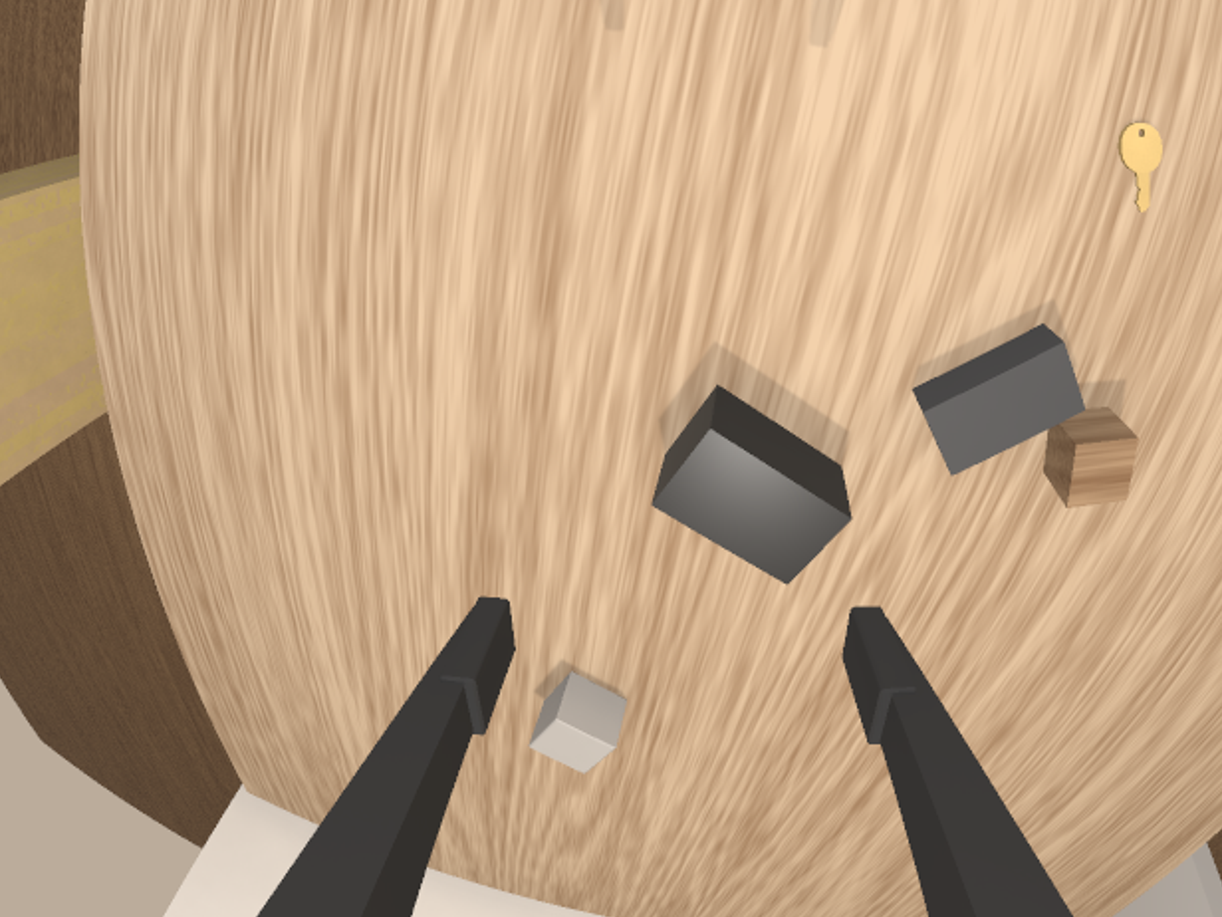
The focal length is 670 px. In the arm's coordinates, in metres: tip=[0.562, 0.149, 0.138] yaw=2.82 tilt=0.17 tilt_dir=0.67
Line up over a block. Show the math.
Block: pixel (752, 487)
Where the gripper would land: (730, 304)
Error right in the picture ≈ 0.015 m
Error up in the picture ≈ -0.068 m
Picture right, in the arm's axes = (cos(yaw), sin(yaw)) = (cos(2.82), sin(2.82)) = (-0.949, 0.316)
Picture up, in the arm's axes = (-sin(yaw), cos(yaw)) = (-0.316, -0.949)
Move = error right * picture right + error up * picture up = 0.015 * (-0.949, 0.316) + (-0.068) * (-0.316, -0.949) = (0.007, 0.069) m
New position = tip + move = (0.562, 0.149) + (0.007, 0.069) = (0.569, 0.218) m
Distance to move = sqrt(0.007^2 + 0.069^2) = 0.069 m
Lined up before the move (within 0.02 m)? 0.069 >= 0.02, so no
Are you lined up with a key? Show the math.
Key: pixel (1141, 157)
Where the gripper would land: (730, 304)
Error right in the picture ≈ 0.191 m
Error up in the picture ≈ 0.092 m
Picture right, in the arm's axes = (cos(yaw), sin(yaw)) = (cos(2.82), sin(2.82)) = (-0.949, 0.316)
Picture up, in the arm's axes = (-sin(yaw), cos(yaw)) = (-0.316, -0.949)
Move = error right * picture right + error up * picture up = 0.191 * (-0.949, 0.316) + 0.092 * (-0.316, -0.949) = (-0.210, -0.027) m
New position = tip + move = (0.562, 0.149) + (-0.210, -0.027) = (0.352, 0.122) m
Distance to move = sqrt((-0.210)^2 + (-0.027)^2) = 0.212 m
Lined up (within 0.02 m)? 0.212 >= 0.02, so no
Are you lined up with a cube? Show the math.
Cube: pixel (1090, 457)
Where the gripper would land: (730, 304)
Error right in the picture ≈ 0.178 m
Error up in the picture ≈ -0.048 m
Picture right, in the arm's axes = (cos(yaw), sin(yaw)) = (cos(2.82), sin(2.82)) = (-0.949, 0.316)
Picture up, in the arm's axes = (-sin(yaw), cos(yaw)) = (-0.316, -0.949)
Move = error right * picture right + error up * picture up = 0.178 * (-0.949, 0.316) + (-0.048) * (-0.316, -0.949) = (-0.154, 0.102) m
New position = tip + move = (0.562, 0.149) + (-0.154, 0.102) = (0.408, 0.251) m
Distance to move = sqrt((-0.154)^2 + 0.102^2) = 0.185 m
Lined up (within 0.02 m)? 0.185 >= 0.02, so no
